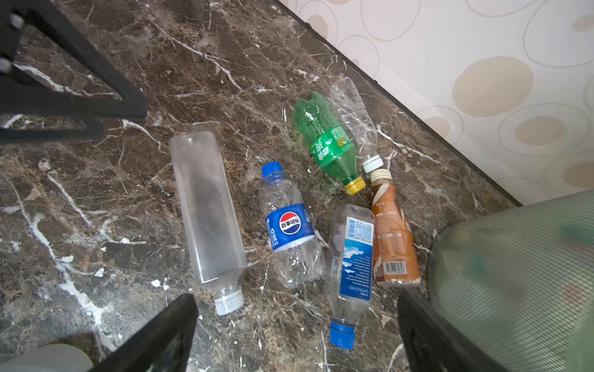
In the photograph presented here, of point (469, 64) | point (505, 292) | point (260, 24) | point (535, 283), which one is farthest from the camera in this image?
point (260, 24)

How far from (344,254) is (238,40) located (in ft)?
1.307

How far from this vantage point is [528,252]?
0.233m

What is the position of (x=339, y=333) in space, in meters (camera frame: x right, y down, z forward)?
(0.051, 0.168, 0.250)

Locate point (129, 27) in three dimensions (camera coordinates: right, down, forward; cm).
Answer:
(-27.9, -24.5, 34.7)

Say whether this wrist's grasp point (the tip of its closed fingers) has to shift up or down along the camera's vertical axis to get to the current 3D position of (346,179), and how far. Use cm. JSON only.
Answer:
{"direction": "up", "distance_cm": 5.8}

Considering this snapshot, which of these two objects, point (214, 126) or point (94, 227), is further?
point (214, 126)

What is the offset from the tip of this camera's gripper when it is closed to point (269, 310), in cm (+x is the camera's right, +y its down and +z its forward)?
(-3.5, 10.5, 18.0)

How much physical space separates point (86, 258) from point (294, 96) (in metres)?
0.366

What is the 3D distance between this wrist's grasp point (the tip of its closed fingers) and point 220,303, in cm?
17.4

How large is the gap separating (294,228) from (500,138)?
451 mm

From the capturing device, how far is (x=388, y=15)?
14.98 inches

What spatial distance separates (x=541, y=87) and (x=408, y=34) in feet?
0.722

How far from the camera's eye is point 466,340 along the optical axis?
0.064m

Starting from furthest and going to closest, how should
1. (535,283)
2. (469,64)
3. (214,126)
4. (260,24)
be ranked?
(260,24), (469,64), (214,126), (535,283)

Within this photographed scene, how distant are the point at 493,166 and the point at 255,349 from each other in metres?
0.561

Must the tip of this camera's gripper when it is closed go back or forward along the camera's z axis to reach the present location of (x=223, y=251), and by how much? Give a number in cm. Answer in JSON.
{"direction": "forward", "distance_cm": 13.6}

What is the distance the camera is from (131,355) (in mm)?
63

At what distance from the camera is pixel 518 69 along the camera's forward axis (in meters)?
0.327

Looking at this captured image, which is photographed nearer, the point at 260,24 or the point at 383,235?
the point at 383,235

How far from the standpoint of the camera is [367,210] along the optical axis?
299mm

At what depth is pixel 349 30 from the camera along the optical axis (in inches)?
17.12

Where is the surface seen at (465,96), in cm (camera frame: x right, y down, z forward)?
(32.0, -15.6, 39.4)

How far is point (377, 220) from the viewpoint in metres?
0.303

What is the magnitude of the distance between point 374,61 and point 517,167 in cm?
35.7

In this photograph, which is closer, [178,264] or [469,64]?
[178,264]

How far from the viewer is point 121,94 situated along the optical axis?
140 millimetres
